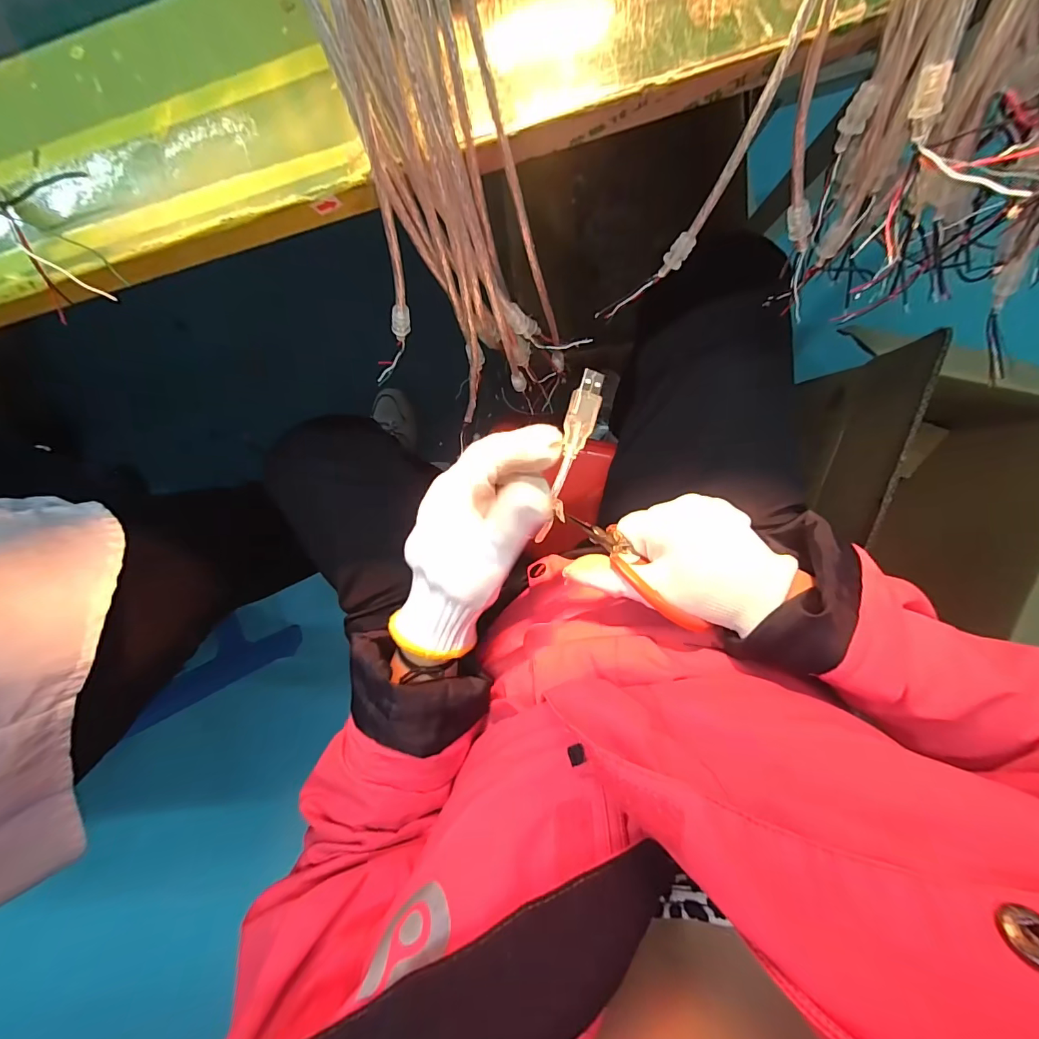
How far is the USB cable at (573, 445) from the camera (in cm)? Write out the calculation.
Edge pixels: (595, 370), (543, 539)
True span ≈ 10.4 cm
Apparent span = √((595 - 543)² + (539 - 370)²) = 177 px
Focal length ≈ 440 px
Distance = focal length × true span / apparent span = 440 × 10.4 / 177 = 25.9 cm
